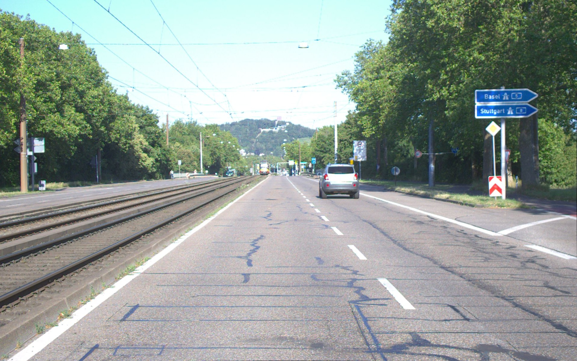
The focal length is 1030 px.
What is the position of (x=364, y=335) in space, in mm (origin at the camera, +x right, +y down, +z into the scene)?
(713, 1443, 9439)

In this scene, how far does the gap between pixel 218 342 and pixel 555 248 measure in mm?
12012

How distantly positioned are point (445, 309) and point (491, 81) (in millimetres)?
39640

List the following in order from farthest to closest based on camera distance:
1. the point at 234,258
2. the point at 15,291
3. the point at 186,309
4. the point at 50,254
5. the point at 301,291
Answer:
the point at 50,254 > the point at 234,258 > the point at 15,291 > the point at 301,291 > the point at 186,309

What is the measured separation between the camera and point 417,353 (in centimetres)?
863

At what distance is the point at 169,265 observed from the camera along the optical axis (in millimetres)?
16056

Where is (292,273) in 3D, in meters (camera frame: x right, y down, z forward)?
(0.08, 1.38, 14.86)

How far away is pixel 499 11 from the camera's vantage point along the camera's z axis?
178ft

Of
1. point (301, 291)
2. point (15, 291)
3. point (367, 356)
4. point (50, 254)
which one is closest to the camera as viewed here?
point (367, 356)

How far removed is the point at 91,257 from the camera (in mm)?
19453

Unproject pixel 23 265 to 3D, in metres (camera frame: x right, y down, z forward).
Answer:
(-4.57, 1.53, 17.88)

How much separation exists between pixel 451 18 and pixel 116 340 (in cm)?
4054

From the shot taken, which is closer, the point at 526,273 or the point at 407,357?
the point at 407,357

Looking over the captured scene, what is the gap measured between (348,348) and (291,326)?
4.09 feet

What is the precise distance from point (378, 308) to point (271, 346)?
2627mm

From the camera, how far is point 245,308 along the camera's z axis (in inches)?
439

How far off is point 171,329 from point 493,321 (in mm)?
3202

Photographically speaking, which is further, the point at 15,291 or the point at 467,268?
the point at 467,268

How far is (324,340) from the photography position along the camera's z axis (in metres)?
9.13

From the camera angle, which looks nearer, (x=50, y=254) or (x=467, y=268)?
(x=467, y=268)

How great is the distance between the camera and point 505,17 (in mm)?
51229

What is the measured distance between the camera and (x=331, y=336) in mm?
9318

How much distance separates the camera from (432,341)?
9157 millimetres
